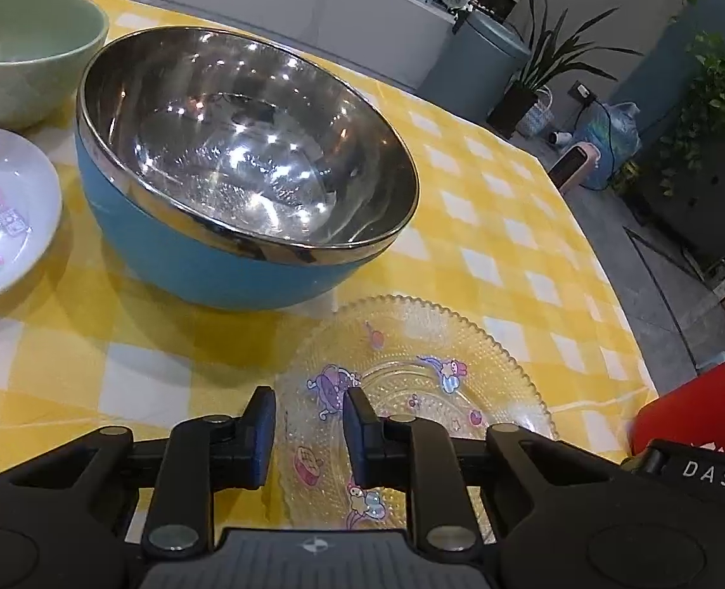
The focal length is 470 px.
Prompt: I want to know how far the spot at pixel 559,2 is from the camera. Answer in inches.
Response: ~61 in.

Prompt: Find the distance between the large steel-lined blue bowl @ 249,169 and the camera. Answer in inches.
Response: ~7 in.

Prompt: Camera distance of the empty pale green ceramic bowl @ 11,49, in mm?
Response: ~171 mm.

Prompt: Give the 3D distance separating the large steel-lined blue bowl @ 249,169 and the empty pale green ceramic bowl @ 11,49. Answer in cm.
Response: ~16 cm.

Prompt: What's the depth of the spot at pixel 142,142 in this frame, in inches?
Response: ~6 in.

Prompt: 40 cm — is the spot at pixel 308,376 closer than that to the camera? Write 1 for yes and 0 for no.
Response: 1

